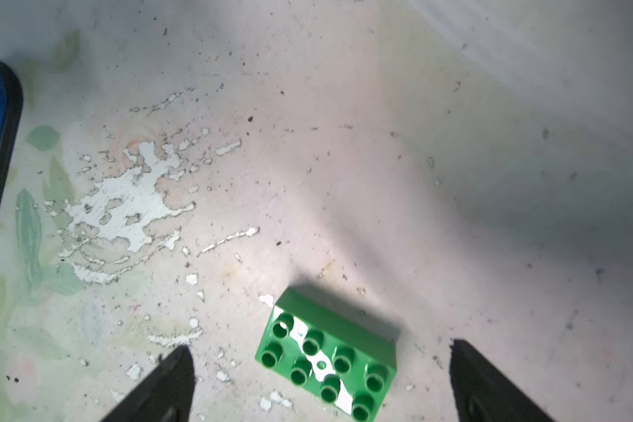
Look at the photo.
Can you see if the green square lego brick at 345,371 is left of the fingertips?
Nope.
What vertical correction in the tool frame aligns the tool tip with the green square lego brick at 345,371?
Down: 0.05 m.
